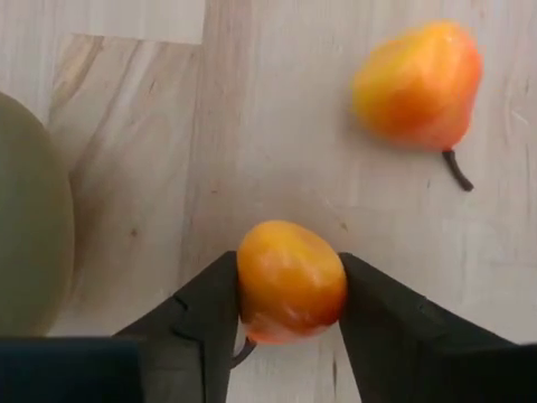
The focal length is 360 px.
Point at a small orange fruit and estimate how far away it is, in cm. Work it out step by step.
Position in the image: (290, 279)
Edge pixels: (289, 222), (296, 339)
Size in pixels = sqrt((296 - 289)^2 + (339 - 222)^2) = 117 px
Actual size ≈ 2.9 cm
Distance = focal length * actual size / size in pixels = 360 * 2.9 / 117 = 8.9 cm
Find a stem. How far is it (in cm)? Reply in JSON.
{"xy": [451, 163], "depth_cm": 11.3}
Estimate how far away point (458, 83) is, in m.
0.09
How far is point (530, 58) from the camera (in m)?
0.11
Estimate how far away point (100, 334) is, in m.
0.11
